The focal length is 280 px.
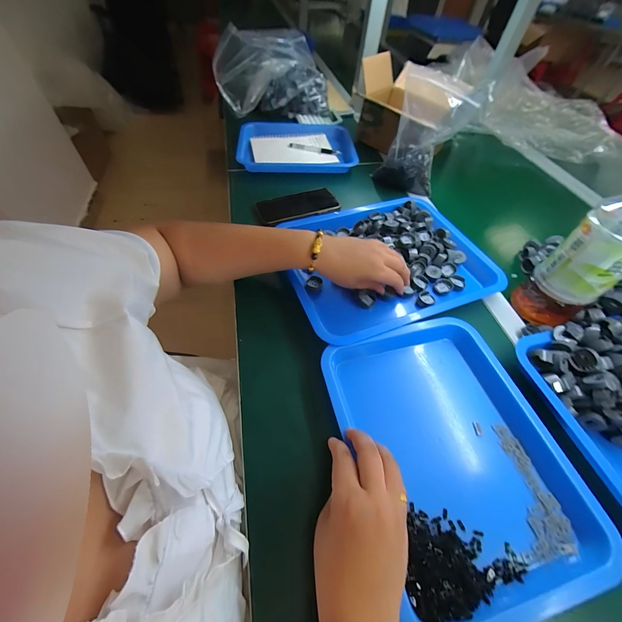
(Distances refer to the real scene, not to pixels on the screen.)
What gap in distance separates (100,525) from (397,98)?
917mm

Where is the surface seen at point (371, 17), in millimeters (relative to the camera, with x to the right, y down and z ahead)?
(144, -697, 659)

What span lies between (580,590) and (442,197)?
1.267 meters

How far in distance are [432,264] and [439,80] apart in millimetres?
309

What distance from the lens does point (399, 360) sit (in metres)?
0.378

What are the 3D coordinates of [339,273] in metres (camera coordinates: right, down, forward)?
(0.039, -0.052, 0.382)

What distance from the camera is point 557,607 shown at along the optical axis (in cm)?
22.7

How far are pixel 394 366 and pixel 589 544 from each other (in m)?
0.238

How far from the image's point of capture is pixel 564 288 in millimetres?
382

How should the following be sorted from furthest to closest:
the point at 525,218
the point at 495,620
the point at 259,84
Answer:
the point at 525,218 → the point at 259,84 → the point at 495,620

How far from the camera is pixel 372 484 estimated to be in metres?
0.226

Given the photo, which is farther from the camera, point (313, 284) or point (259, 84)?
point (259, 84)

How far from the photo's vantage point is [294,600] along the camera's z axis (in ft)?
0.837

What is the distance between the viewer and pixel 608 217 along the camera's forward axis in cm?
35.9

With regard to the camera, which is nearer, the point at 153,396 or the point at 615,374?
the point at 153,396

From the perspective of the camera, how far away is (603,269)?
0.342 m

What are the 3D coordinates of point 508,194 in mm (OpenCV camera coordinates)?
(775, -454, 1085)

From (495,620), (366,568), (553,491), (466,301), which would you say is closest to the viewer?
(366,568)

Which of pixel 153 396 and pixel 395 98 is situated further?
pixel 395 98

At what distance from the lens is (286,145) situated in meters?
0.675

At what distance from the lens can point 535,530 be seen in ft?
0.914

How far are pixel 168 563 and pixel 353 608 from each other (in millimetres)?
129

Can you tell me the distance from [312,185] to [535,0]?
0.774 metres
